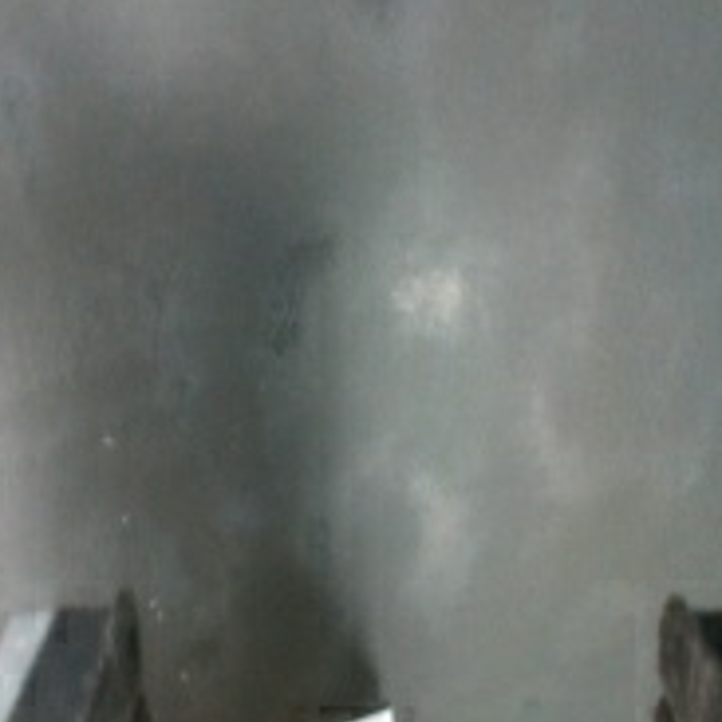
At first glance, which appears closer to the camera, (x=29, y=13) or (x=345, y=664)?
(x=29, y=13)

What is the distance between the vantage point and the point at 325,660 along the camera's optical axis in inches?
6.44

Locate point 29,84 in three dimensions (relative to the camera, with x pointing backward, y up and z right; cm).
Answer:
(-11.1, 2.8, -5.9)

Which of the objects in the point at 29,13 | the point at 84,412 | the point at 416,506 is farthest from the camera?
the point at 416,506

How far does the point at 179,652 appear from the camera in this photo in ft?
0.511

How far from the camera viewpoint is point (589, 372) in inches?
5.80

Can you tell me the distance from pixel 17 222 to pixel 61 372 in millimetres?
20

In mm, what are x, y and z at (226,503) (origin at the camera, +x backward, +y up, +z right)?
(-144, -18, -31)

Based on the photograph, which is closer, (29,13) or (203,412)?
(29,13)

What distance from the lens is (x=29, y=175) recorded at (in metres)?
0.116

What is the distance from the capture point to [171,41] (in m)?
0.112

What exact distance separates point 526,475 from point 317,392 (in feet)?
0.177

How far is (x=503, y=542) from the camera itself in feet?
0.524

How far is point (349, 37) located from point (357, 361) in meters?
0.041

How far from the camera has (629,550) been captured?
0.167 meters

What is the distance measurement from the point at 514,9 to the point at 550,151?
19 mm

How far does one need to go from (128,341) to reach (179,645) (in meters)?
0.049

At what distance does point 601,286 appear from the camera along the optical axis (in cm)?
14.0

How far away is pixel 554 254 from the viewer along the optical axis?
0.136 m

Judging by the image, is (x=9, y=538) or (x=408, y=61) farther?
(x=9, y=538)

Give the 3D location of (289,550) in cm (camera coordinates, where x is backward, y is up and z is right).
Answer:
(-15.1, -2.6, -1.7)

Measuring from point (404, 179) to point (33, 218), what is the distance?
7.2 cm

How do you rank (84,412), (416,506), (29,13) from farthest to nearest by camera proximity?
(416,506), (84,412), (29,13)
